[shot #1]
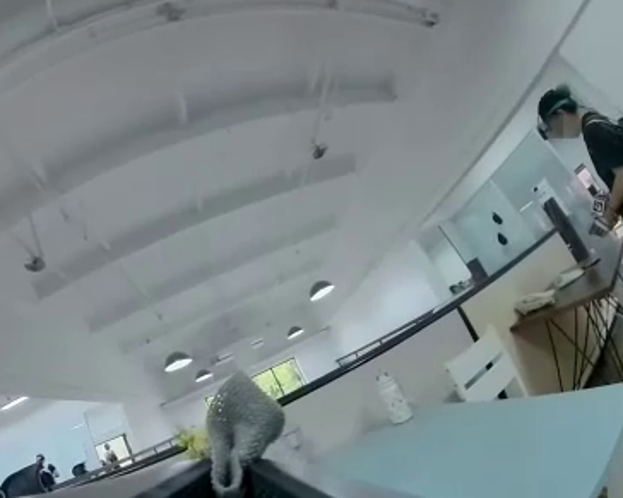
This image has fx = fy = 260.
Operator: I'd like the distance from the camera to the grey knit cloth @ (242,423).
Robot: 0.08 metres
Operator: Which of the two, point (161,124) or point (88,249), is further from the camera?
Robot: Point (88,249)
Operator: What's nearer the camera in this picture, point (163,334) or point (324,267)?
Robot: Point (163,334)
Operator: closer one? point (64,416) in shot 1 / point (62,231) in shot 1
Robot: Point (62,231) in shot 1
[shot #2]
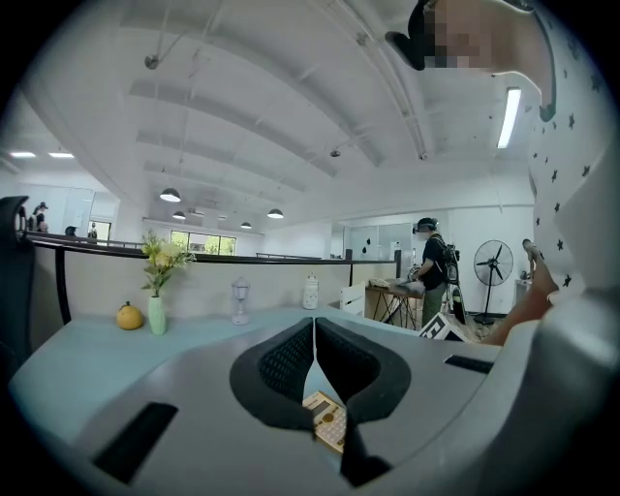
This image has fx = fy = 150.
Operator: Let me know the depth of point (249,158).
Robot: 3.60 metres
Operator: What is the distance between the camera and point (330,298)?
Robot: 1.10 metres
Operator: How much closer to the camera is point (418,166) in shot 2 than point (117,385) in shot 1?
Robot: 0.65 metres
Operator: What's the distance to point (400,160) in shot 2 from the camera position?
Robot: 3.09 metres
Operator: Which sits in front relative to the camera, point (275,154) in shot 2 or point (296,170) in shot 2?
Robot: Point (275,154) in shot 2
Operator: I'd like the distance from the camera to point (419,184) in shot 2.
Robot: 2.79 metres
